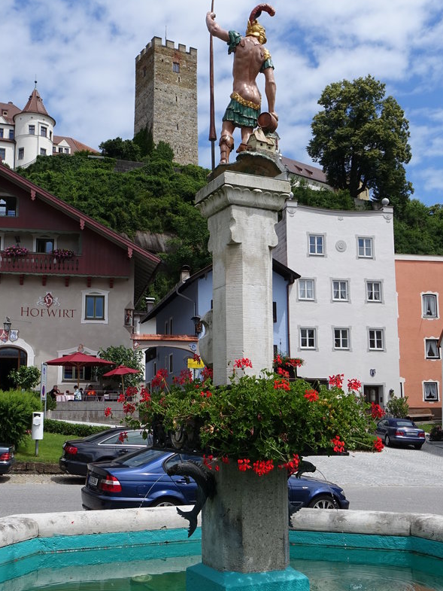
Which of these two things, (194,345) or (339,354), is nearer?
(194,345)

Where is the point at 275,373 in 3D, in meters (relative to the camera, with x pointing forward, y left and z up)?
(6.20, -0.47, -0.68)

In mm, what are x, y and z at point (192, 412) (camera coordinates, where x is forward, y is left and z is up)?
(5470, 228, -913)

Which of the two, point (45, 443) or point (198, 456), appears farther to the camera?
point (45, 443)

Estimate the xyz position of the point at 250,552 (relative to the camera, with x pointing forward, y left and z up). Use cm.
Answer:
(580, -24, -212)

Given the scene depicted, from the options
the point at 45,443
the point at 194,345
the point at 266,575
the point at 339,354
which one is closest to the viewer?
the point at 266,575

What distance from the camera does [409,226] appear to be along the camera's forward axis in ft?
249

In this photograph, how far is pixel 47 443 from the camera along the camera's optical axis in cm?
2404

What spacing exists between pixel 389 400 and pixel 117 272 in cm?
1902

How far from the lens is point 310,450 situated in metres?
5.61

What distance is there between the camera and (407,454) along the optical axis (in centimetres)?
3070

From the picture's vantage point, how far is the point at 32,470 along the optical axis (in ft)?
65.2

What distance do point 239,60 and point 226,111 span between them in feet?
1.84

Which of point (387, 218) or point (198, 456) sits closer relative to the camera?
point (198, 456)

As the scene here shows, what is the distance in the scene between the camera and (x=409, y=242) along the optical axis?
69.9 m

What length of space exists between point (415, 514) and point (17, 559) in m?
4.25

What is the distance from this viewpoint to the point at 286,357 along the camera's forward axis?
7027 millimetres

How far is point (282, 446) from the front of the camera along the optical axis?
5.46 meters

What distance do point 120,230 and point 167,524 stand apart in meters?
65.2

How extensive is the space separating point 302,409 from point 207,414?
2.40 feet

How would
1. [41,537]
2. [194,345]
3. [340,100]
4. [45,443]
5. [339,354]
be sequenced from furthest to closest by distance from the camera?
[340,100]
[339,354]
[194,345]
[45,443]
[41,537]

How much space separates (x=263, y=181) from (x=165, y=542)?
4144mm

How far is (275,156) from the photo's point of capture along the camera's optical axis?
7275 millimetres
